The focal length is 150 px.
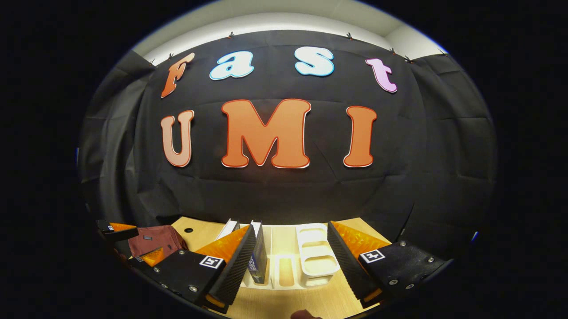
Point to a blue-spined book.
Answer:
(258, 259)

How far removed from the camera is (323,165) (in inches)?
21.94

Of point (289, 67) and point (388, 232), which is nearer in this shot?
point (289, 67)

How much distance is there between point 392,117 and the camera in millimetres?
533

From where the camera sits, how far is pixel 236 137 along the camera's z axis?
1.708ft

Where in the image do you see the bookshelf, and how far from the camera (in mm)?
(316, 259), 299 mm

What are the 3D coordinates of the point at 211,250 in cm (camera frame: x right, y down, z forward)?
(-5.7, 7.7, 8.0)

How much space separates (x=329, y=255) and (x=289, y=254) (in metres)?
0.21

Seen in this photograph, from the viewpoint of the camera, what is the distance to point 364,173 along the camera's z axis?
58.2 cm

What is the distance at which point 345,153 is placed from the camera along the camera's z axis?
54.6 centimetres

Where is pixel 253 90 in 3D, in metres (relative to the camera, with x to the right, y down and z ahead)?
(-0.132, -0.340, 0.512)

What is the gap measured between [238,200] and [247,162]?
217 millimetres

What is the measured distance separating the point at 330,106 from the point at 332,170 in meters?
0.30

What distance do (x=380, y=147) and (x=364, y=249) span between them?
626 mm

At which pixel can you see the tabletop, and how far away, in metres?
[188,230], 0.551 metres

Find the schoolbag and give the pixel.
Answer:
(153, 239)

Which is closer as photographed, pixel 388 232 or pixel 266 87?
pixel 266 87

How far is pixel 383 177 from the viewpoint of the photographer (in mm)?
597

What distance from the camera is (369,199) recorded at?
2.130 ft

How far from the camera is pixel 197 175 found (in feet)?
1.87
